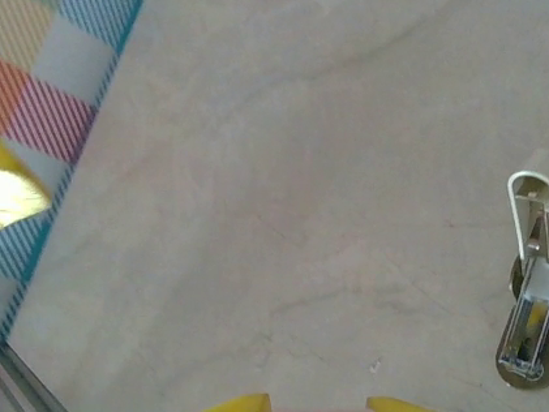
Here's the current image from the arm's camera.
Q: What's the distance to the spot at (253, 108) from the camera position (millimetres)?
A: 455 mm
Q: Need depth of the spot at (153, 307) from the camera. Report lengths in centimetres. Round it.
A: 46 cm
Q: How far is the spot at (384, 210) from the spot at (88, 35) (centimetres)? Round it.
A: 57 cm
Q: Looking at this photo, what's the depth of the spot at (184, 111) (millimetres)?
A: 537 mm
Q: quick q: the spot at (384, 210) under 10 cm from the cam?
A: no
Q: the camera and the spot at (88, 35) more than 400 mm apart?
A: yes
